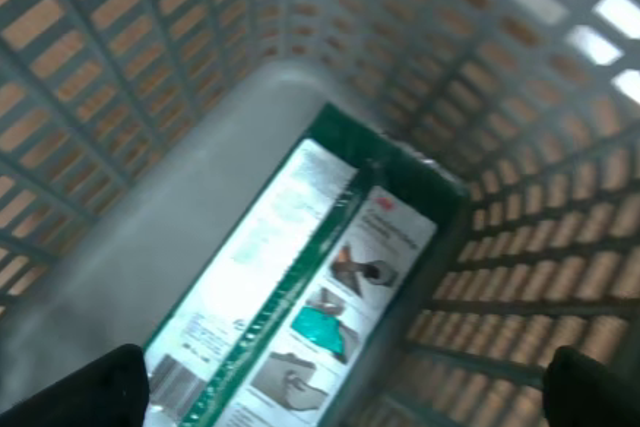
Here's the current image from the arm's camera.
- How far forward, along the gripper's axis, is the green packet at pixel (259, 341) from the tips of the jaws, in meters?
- About 0.192 m, forward only.
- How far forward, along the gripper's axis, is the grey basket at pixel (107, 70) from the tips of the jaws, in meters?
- About 0.176 m, forward only.
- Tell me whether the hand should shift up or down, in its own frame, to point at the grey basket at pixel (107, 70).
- For pointing at the grey basket at pixel (107, 70), the required vertical shift in the gripper's frame is up.
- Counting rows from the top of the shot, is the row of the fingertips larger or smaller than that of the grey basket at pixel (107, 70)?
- The row number is larger for the fingertips.
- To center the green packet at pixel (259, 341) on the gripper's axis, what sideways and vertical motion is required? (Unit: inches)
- Move 2.3 in to the left and 6.6 in down.
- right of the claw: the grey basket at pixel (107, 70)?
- no
